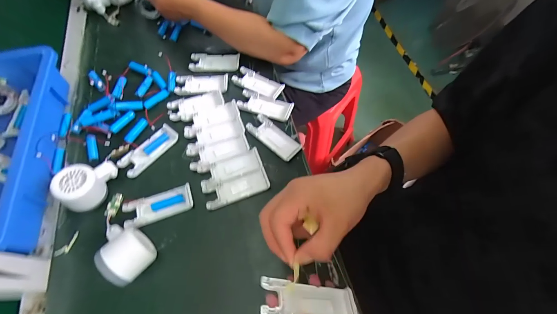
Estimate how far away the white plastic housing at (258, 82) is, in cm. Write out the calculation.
Opposite edges: (233, 75), (278, 96)
Physical size ≈ 9.9 cm
Size in the image = √((278 - 233)² + (96 - 75)²) = 50 px
Focal length ≈ 260 px
Depth = focal length × physical size / size in the image = 260 × 9.9 / 50 = 51.5 cm
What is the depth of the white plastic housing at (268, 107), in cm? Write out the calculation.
Opposite edges: (237, 100), (290, 114)
Physical size ≈ 10.5 cm
Size in the image = √((290 - 237)² + (114 - 100)²) = 55 px
Depth = focal length × physical size / size in the image = 260 × 10.5 / 55 = 49.6 cm
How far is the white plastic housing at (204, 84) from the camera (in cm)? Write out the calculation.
Opposite edges: (175, 86), (227, 85)
Physical size ≈ 10.6 cm
Size in the image = √((227 - 175)² + (86 - 85)²) = 52 px
Depth = focal length × physical size / size in the image = 260 × 10.6 / 52 = 53.0 cm
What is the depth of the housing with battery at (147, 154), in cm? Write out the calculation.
Opposite edges: (126, 176), (177, 132)
Physical size ≈ 11.8 cm
Size in the image = √((177 - 126)² + (176 - 132)²) = 67 px
Depth = focal length × physical size / size in the image = 260 × 11.8 / 67 = 45.8 cm
